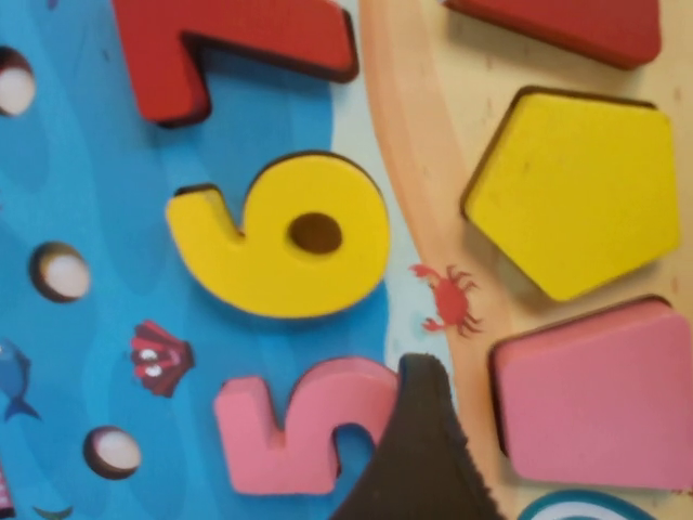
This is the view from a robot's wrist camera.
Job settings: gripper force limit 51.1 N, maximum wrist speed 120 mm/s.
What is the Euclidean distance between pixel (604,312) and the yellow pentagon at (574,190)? 0.025 metres
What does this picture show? It shows a close-up of a colorful puzzle board with chunky number and shape pieces on a beach and sea design, with a dark gripper finger at the bottom edge.
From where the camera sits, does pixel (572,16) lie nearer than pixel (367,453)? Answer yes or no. yes
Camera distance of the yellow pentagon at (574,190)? 0.111 metres
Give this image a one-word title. Puzzle
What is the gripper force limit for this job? The gripper force limit is 51.1 N.
